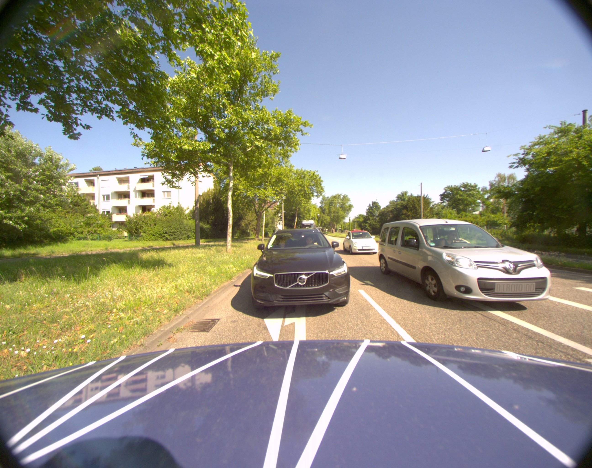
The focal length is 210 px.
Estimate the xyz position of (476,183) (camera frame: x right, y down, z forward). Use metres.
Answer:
(42.11, -12.38, 48.91)

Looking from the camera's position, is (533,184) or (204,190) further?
(204,190)

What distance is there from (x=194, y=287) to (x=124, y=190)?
44008 mm

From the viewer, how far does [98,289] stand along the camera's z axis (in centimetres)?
528

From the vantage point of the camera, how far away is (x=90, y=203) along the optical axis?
36239 mm

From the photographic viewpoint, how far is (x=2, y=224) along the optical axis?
1579cm

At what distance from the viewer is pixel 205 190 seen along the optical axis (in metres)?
39.5

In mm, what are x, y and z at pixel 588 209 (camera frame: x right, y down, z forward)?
(20126, -1838, 14349)

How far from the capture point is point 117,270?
7881mm

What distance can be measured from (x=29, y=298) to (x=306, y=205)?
4458 cm

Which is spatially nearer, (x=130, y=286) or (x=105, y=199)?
(x=130, y=286)

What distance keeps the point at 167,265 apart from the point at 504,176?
70371mm

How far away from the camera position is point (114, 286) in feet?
18.1

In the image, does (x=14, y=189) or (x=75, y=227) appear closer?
(x=14, y=189)

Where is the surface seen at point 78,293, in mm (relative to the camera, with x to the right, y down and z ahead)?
(-5407, 1410, 5135)

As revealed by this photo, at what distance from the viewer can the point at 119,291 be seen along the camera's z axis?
5.37 m

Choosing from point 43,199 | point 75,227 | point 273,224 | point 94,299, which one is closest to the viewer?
point 94,299

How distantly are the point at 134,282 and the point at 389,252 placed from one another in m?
7.67

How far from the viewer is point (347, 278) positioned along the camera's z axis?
12.4 ft

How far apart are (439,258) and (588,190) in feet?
54.2

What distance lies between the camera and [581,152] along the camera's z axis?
12.4m

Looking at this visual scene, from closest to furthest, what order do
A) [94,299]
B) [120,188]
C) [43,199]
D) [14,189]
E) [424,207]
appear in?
1. [94,299]
2. [14,189]
3. [43,199]
4. [120,188]
5. [424,207]

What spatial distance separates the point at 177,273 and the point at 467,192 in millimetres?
60324
